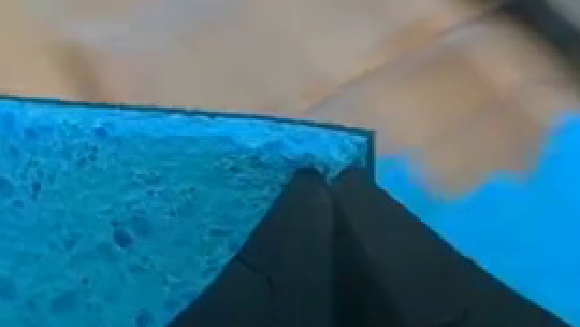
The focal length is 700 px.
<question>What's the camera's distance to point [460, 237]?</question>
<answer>36.8cm</answer>
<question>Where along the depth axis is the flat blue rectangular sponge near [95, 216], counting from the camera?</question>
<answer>12.0cm</answer>
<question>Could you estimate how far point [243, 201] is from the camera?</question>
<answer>11.6cm</answer>
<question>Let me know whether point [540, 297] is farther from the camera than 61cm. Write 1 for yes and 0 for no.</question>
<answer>0</answer>
